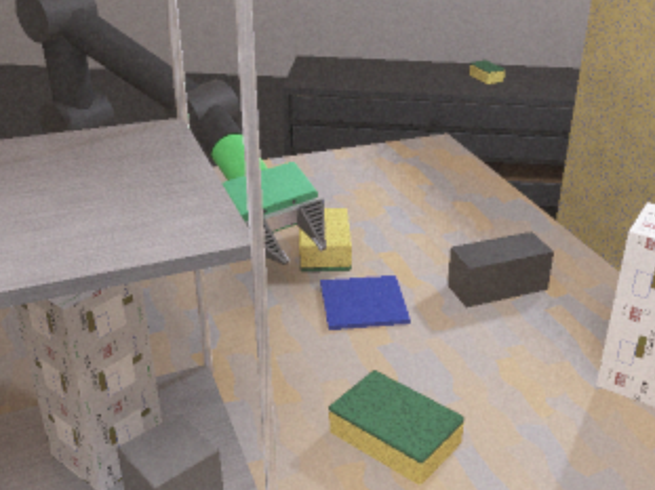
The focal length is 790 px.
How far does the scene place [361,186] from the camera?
4.026ft

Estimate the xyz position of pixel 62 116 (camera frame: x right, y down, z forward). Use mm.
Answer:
(-299, -147, 925)

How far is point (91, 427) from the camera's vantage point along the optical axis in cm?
66.2

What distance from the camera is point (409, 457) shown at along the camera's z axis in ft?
2.295

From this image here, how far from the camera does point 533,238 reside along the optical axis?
0.972 meters

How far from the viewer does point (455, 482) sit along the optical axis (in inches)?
27.98

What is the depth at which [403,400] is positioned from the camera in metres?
0.756

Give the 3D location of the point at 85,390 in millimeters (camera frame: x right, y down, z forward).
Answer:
(-189, 114, 643)

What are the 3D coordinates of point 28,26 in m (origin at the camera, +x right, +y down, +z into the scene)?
(-0.325, -0.241, 0.893)

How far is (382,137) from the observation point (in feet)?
7.227

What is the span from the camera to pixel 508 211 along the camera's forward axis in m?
1.154

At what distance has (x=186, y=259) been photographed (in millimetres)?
504
